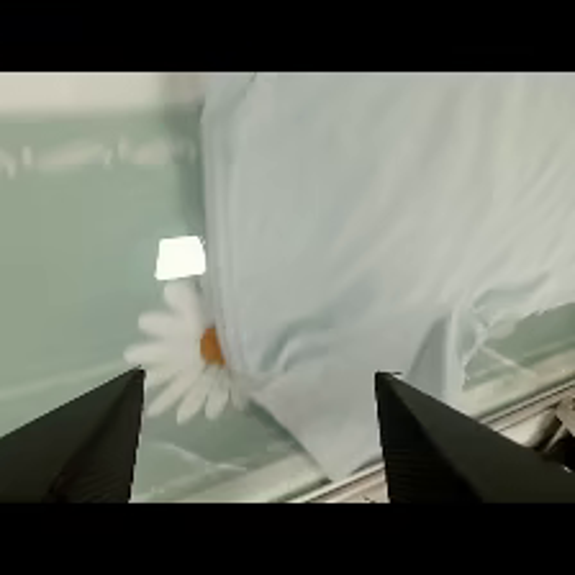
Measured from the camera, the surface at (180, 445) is 36.0 cm away.
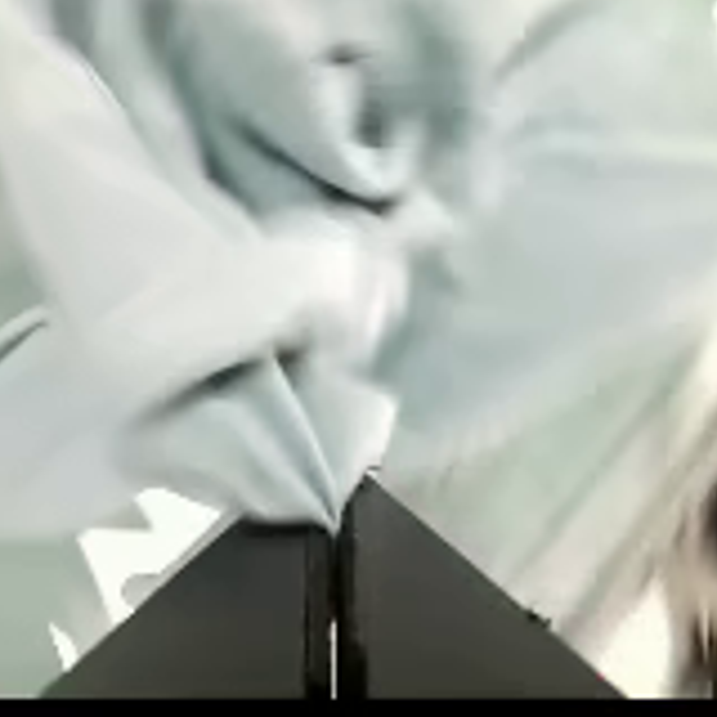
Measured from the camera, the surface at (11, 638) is 33.1 cm away.
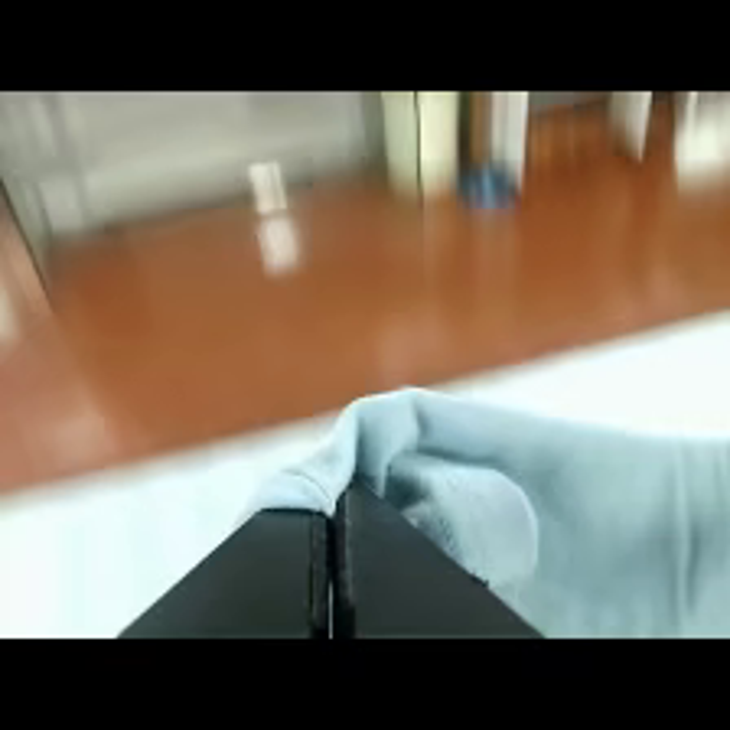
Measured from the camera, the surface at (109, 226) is 138.9 cm away.
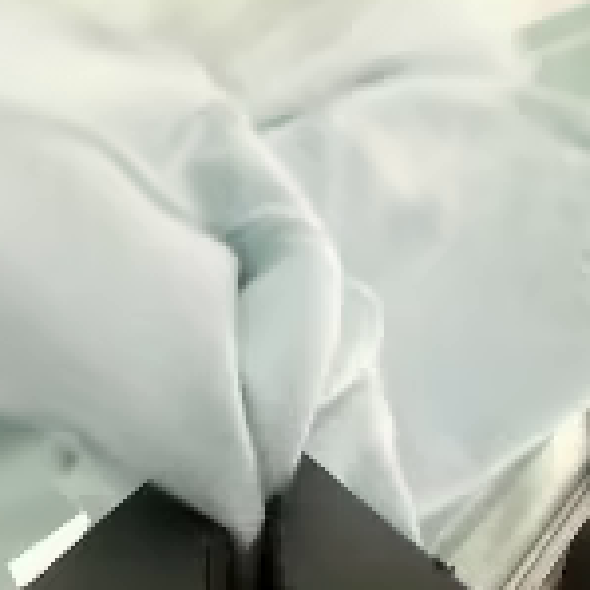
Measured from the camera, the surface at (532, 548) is 62.5 cm away.
